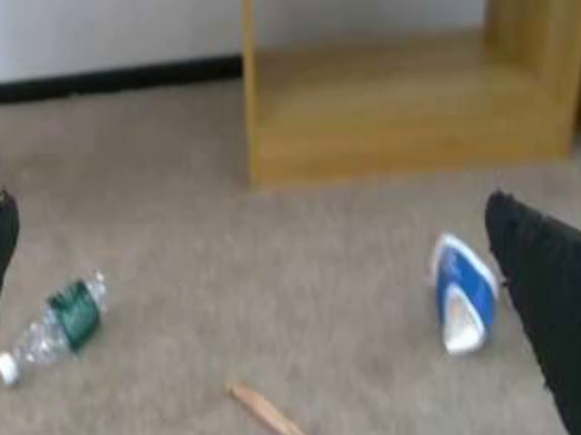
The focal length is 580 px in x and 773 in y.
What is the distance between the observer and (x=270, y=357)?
758mm

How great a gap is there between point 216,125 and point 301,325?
1.937 feet

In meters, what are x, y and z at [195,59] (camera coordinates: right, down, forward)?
(-0.253, -0.310, 1.473)

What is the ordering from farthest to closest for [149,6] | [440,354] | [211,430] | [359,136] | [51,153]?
[149,6], [51,153], [359,136], [440,354], [211,430]

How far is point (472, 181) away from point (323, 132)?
273 millimetres

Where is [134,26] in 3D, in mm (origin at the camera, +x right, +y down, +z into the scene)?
(-405, -372, 1434)

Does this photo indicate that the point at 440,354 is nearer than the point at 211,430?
No

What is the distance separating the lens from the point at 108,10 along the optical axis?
141.4 cm

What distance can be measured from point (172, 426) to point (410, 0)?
3.569ft

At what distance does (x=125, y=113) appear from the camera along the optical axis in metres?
1.363

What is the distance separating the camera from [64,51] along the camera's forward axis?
143.3 cm

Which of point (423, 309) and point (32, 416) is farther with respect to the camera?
point (423, 309)

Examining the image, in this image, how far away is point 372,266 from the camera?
0.900 meters

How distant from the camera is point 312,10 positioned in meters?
1.459

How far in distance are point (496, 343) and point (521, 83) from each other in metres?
0.526

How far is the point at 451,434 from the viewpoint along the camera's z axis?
67.2 centimetres

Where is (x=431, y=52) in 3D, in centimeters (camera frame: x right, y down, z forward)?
(30.3, -27.5, 131.8)

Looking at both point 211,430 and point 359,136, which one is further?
point 359,136

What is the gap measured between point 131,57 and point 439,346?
1018 millimetres

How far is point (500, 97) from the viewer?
3.694ft

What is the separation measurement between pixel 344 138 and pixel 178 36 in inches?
23.42

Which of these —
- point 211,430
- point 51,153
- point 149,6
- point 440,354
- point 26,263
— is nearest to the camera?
point 211,430

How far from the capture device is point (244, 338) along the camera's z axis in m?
0.785
